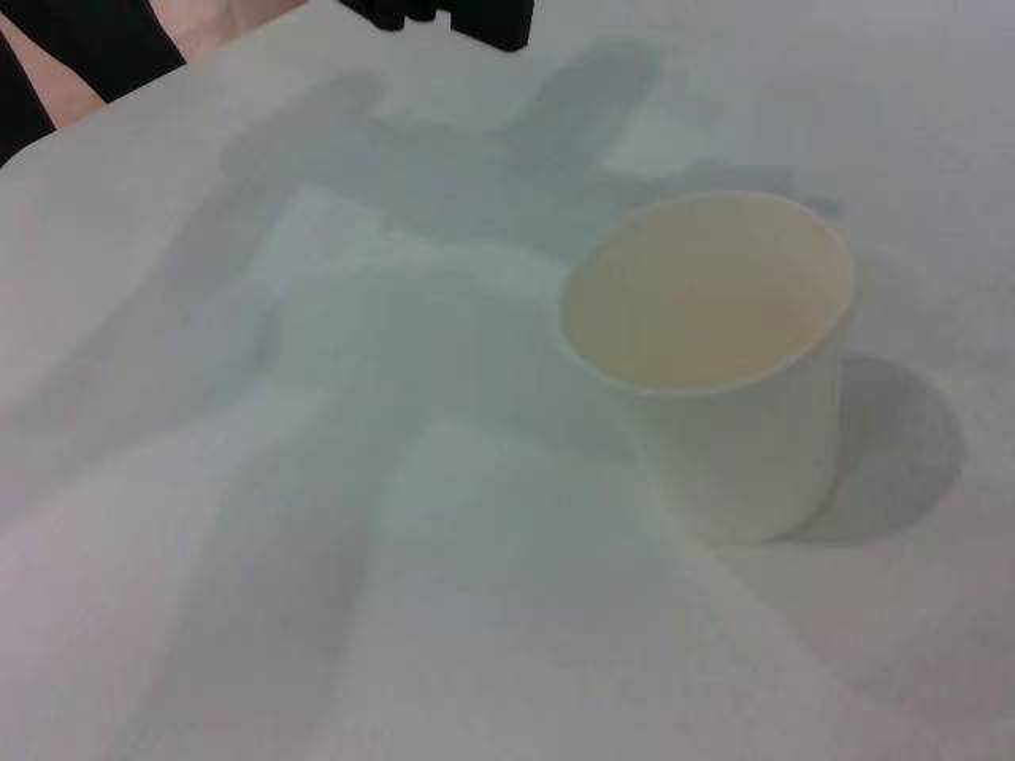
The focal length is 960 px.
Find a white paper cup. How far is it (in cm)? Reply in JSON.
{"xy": [706, 316], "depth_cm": 27.2}
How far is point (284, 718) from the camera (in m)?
0.294
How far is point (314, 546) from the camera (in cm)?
33.5
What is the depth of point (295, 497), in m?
0.352
